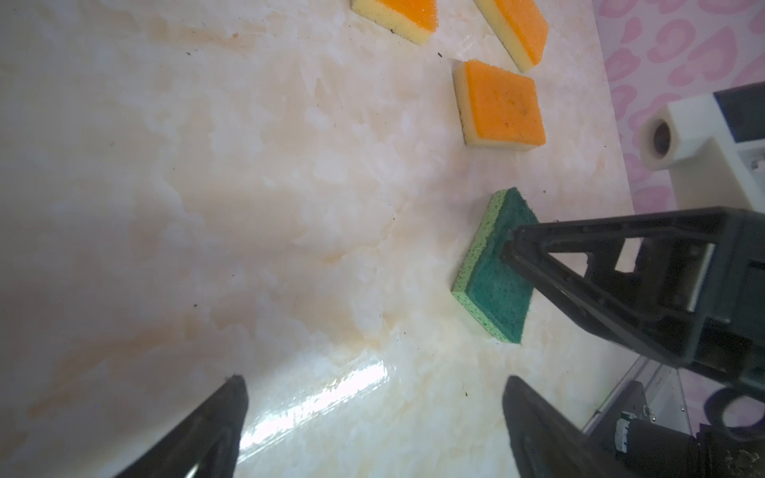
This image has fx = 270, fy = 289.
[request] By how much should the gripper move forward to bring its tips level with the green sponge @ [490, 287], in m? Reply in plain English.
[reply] Measured along the approach axis, the fingertips are short of the green sponge @ [490, 287] by 0.116 metres.
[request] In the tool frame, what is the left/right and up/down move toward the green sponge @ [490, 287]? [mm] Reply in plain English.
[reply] The in-plane displacement from the gripper axis to the green sponge @ [490, 287] amounts to 99 millimetres to the right and 44 millimetres down.
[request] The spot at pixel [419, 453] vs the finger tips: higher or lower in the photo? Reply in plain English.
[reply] The spot at pixel [419, 453] is lower in the photo.
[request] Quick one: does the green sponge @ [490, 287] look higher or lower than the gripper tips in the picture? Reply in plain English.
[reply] In the picture, the green sponge @ [490, 287] appears higher than the gripper tips.
